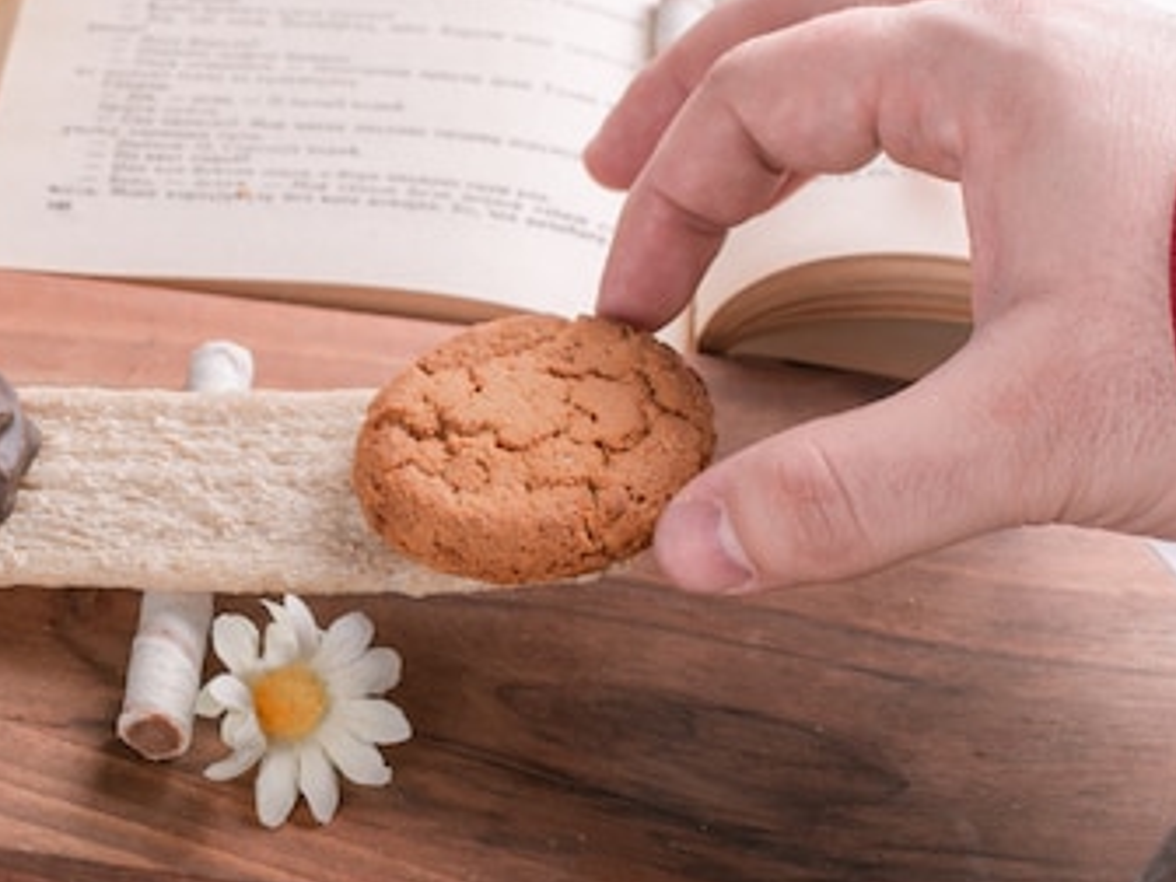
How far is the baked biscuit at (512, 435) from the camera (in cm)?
55.6
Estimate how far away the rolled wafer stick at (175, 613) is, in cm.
55.7
